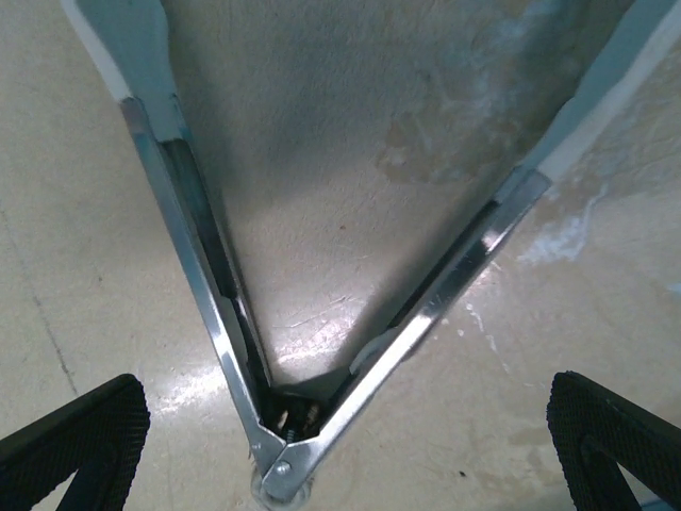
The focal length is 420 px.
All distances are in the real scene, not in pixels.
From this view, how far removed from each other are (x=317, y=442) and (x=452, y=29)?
0.443 ft

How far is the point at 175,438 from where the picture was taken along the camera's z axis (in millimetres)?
162

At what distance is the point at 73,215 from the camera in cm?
13.7

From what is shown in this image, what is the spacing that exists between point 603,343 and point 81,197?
0.610 ft

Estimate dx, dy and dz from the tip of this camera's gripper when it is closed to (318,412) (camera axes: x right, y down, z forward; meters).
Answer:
(-0.010, 0.026, 0.057)

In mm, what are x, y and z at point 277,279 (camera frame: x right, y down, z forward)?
(-22, 9, 142)

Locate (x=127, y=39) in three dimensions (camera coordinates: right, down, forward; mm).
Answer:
(-55, -55, 107)

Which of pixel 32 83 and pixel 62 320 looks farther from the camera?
pixel 62 320

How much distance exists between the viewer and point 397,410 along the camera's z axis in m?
0.16

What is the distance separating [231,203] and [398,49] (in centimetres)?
6.9

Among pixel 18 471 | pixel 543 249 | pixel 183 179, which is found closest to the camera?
pixel 18 471

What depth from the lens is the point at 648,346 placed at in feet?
0.48

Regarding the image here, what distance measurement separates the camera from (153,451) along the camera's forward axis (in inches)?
6.48

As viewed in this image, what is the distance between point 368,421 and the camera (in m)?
0.16

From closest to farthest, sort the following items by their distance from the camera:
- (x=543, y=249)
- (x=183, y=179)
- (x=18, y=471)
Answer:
(x=18, y=471) → (x=183, y=179) → (x=543, y=249)

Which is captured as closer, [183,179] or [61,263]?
[183,179]

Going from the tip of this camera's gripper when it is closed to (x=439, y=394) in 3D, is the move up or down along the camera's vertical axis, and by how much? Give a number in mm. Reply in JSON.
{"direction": "down", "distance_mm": 20}

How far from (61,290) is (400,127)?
128 millimetres

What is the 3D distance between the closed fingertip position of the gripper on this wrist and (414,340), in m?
0.04

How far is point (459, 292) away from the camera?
0.12 meters

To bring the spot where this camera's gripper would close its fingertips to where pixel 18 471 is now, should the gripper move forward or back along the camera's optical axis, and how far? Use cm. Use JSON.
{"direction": "back", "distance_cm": 3.5}

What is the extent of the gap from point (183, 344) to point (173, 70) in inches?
3.60

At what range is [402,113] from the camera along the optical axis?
0.13 meters

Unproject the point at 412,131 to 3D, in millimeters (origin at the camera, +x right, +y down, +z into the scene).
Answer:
(22, -37, 128)

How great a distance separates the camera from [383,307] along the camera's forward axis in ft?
0.47

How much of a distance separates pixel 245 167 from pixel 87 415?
0.08 metres

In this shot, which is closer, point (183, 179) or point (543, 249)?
point (183, 179)
